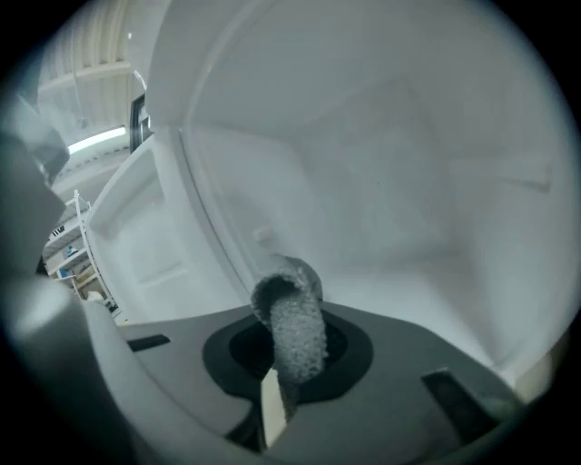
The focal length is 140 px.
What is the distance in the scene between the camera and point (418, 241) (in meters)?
0.170

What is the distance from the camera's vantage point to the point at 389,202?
7.22 inches

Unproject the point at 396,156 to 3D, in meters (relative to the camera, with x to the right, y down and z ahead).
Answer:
(0.155, -0.108, 0.158)

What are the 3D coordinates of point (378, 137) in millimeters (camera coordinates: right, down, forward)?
(132, -140, 163)

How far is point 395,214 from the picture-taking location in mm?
184

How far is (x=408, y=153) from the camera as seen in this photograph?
5.76 inches

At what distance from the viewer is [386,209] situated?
0.621 ft

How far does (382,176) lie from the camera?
0.179m

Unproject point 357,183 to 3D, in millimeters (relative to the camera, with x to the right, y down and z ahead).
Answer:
(107, -76, 203)

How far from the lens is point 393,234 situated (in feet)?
0.632

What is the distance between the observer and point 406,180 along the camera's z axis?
0.527 feet

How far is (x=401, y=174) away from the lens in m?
0.162
